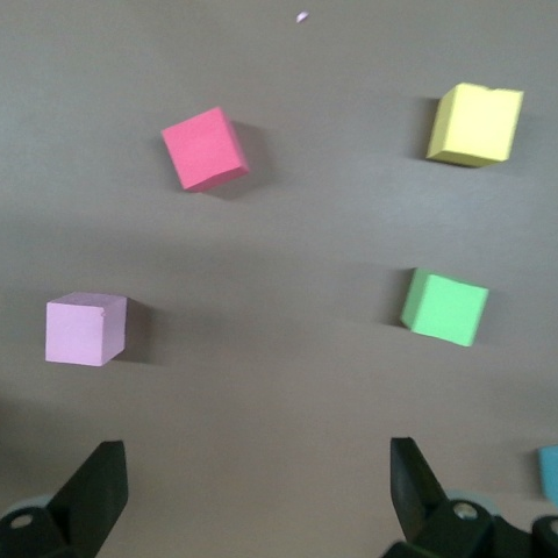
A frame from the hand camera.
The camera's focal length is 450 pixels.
Query: If columns are counted from the image's left edge, is the green block near (444, 307)'s column number minus the pink block near (205, 148)'s positive or negative?
Result: Positive.
Query: Camera's view: is leftward or rightward the way to push the green block near (444, 307) so it ends up touching the pink block near (205, 148)?
Result: Leftward.
